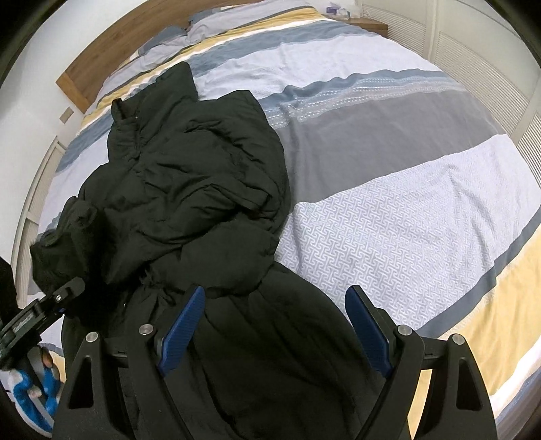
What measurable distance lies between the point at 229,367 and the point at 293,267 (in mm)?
117

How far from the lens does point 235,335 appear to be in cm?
16.5

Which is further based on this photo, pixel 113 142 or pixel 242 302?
pixel 113 142

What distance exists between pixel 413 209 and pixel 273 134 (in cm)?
19.3

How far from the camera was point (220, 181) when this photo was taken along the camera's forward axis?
0.198m

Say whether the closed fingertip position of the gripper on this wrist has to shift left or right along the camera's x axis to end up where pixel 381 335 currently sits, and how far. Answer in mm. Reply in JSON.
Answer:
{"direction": "right", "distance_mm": 42}

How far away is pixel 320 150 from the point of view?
0.264m

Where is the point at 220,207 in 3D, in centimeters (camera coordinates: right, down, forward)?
(-5.2, -2.2, 19.0)

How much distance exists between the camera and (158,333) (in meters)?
0.067

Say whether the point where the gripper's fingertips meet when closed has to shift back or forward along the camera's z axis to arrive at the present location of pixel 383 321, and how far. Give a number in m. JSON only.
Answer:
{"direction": "back", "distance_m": 0.054}

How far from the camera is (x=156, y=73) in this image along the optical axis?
0.649 m

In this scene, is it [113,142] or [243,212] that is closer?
[243,212]

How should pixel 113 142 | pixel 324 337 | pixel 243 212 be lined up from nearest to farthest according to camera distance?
pixel 324 337 < pixel 243 212 < pixel 113 142

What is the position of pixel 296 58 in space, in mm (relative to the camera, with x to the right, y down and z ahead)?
(54, -450, 402)

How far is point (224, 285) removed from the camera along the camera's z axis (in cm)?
17.2

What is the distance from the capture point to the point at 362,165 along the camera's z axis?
0.244m

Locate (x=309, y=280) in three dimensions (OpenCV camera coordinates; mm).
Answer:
(34, 50, 201)

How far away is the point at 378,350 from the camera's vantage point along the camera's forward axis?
0.214ft

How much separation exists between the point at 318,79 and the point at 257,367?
482 millimetres

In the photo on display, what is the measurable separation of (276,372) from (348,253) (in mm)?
135

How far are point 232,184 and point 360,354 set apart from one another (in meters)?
0.201

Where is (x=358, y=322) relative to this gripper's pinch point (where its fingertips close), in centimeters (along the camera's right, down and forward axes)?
(4.0, 0.9, -3.9)

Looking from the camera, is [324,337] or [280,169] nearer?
[324,337]

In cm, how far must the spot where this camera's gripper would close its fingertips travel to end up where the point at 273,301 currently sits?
5.8

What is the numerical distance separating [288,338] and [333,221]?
0.128 m

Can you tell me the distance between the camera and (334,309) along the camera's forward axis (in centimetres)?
17.3

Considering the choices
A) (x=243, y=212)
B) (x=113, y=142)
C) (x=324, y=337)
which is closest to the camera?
(x=324, y=337)
